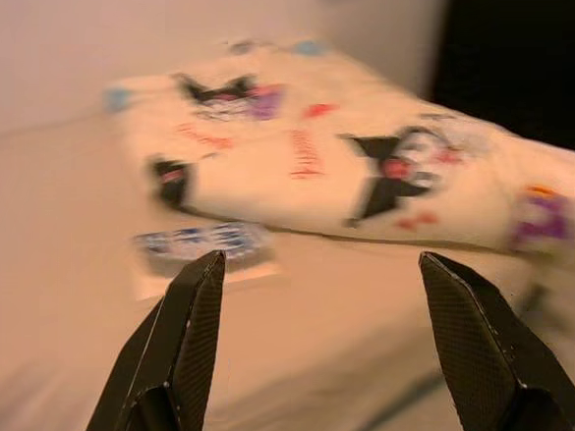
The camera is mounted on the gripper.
Tell me the distance from the camera to the surface at [185, 314]. -> About 8.1 centimetres.
Looking at this photo, what's the depth of the surface at [370, 98]? -> About 84.7 centimetres.
Range to the surface at [30, 363]? -> About 50.8 centimetres.
I'm trying to tell which is farther from the camera, the surface at [434, 149] or the surface at [484, 360]. -> The surface at [434, 149].
